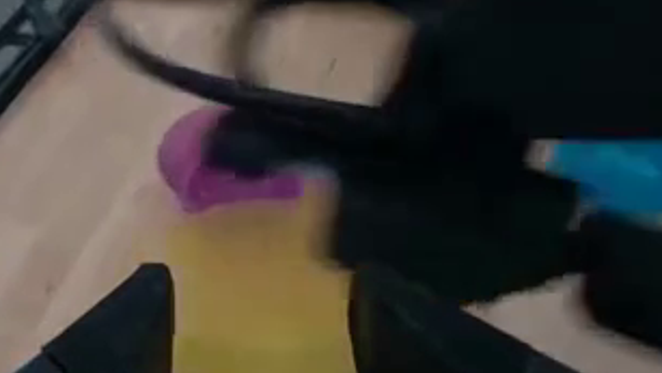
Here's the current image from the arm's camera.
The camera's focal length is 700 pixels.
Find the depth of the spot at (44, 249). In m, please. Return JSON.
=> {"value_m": 0.525}
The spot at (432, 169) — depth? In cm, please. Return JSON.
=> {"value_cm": 21.5}
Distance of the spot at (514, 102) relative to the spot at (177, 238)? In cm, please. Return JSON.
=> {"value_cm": 40.7}
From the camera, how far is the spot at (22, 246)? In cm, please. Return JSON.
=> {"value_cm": 52.7}
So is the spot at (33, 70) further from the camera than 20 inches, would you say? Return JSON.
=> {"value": true}
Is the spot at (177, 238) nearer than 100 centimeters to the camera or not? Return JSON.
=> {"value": true}
